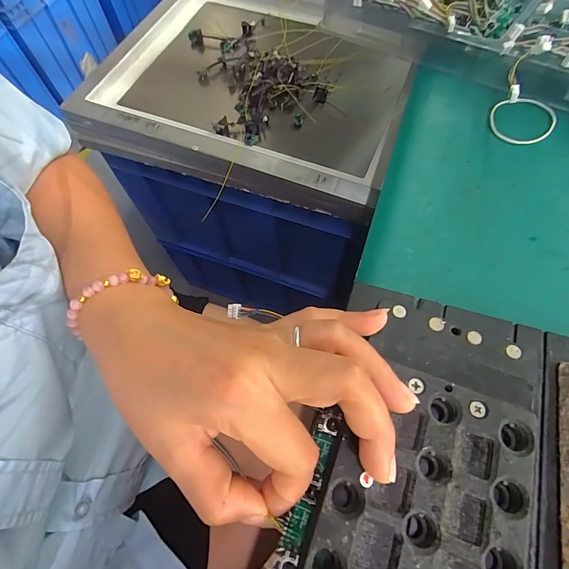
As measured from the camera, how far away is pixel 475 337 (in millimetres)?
192

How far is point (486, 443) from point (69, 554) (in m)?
0.283

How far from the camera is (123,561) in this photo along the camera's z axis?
11.75 inches

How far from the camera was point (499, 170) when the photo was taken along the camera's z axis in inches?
11.38

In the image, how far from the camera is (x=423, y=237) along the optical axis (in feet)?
0.846

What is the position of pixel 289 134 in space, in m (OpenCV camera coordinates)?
(0.007, -0.224, 0.541)

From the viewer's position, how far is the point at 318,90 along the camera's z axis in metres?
0.551

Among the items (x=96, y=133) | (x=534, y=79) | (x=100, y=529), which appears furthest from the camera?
(x=96, y=133)

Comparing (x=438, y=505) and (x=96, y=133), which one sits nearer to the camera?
(x=438, y=505)

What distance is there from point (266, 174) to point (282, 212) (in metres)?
0.086

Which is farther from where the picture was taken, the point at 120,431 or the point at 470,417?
the point at 120,431

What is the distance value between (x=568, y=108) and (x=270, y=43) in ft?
1.632

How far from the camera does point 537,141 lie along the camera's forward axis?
29.8cm

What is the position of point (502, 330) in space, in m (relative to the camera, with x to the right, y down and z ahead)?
(0.122, 0.026, 0.201)

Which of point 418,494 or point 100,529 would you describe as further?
point 100,529

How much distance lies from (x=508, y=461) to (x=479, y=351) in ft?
0.172

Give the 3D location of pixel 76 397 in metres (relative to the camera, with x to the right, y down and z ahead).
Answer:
(-0.154, 0.084, 0.266)

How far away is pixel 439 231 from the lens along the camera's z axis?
10.27 inches

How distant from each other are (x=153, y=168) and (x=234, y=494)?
542 mm

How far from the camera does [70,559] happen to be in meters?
0.253

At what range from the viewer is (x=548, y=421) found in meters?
0.181

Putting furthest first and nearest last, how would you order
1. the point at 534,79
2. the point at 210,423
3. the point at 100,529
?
the point at 534,79 > the point at 100,529 > the point at 210,423

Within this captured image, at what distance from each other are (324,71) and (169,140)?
0.282m
